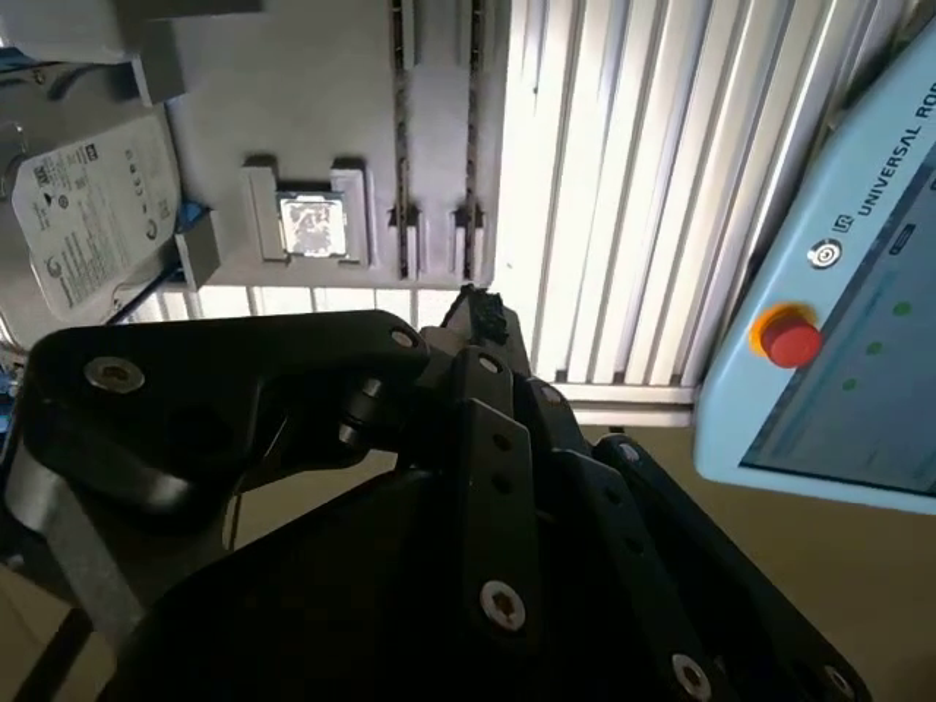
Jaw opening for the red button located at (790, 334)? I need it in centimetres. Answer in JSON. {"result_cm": 3.1}
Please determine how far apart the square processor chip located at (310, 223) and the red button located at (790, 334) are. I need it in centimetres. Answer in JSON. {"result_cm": 26.9}
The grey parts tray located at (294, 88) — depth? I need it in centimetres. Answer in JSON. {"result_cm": 28.6}
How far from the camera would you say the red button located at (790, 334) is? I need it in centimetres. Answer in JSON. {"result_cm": 31.6}
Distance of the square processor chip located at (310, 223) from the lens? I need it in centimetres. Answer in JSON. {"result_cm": 31.2}
